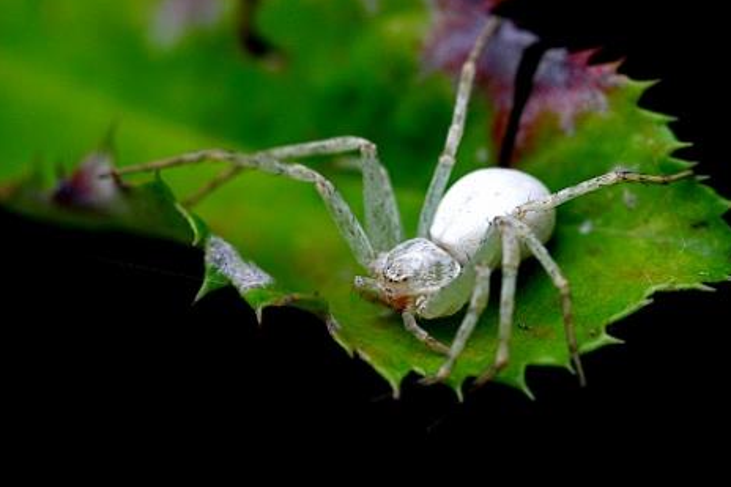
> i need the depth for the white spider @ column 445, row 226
53 millimetres.
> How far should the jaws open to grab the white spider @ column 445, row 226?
15 millimetres.
